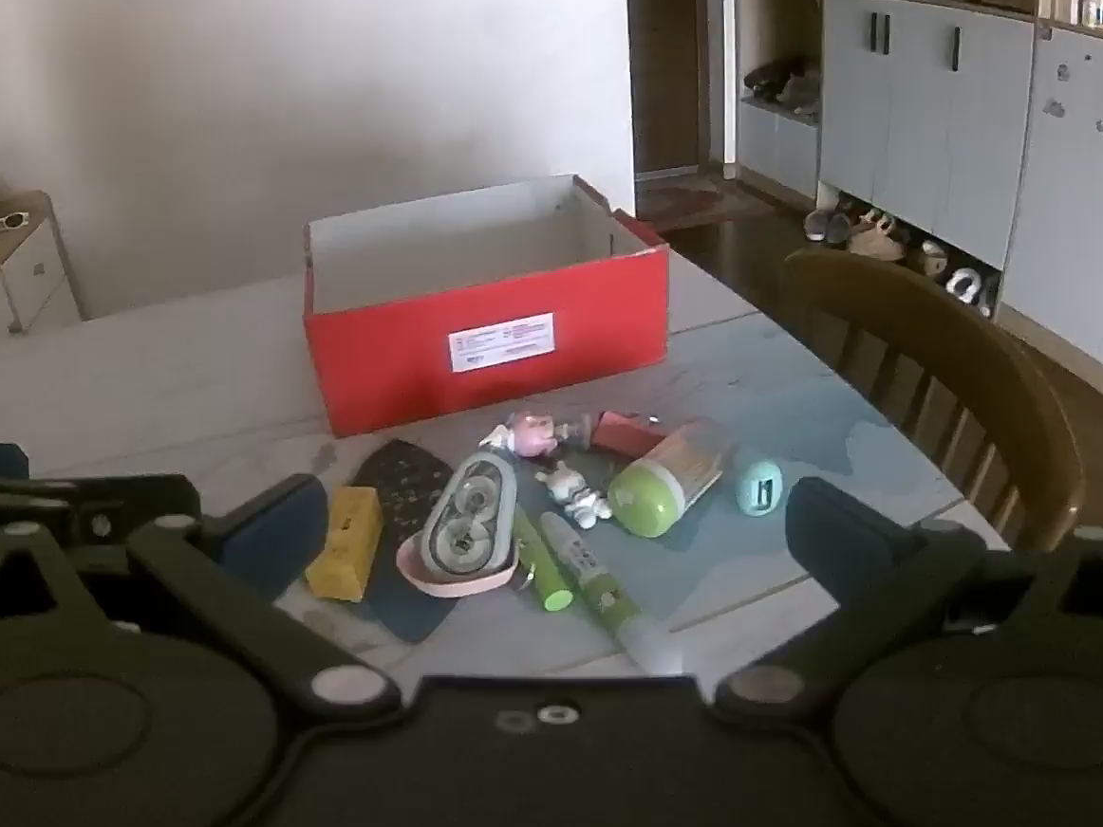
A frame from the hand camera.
**Question:** Do you know how wide the red box is?
**Answer:** 27.8 centimetres

**Question:** The red box and the yellow block: which one is nearer to the camera?
**Answer:** the yellow block

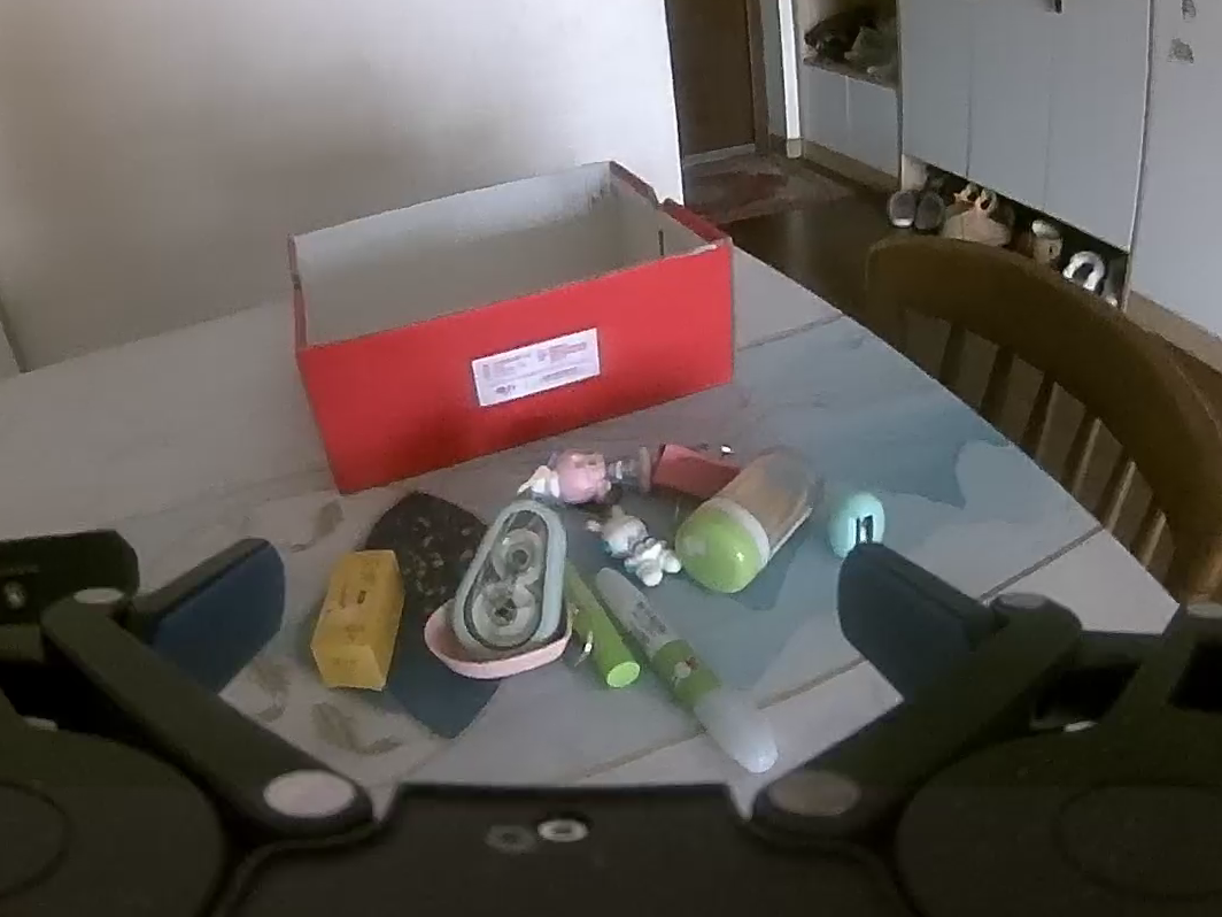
**Question:** Do you know how wide the yellow block is?
**Answer:** 3.9 centimetres

**Question:** The yellow block and the red box: which one is nearer to the camera?
**Answer:** the yellow block

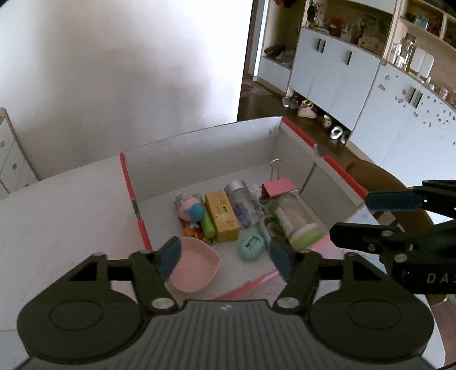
**Question:** Do you know how wide the small pig figurine is?
**Answer:** 3.8 centimetres

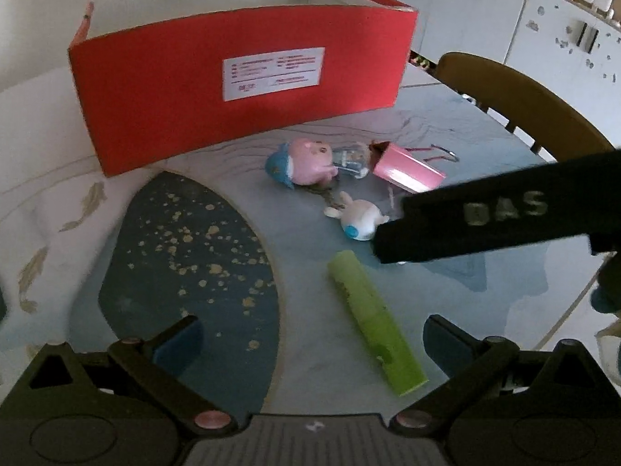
**Question:** Do you know how wide the green highlighter at (387, 343) is?
**Answer:** 1.7 centimetres

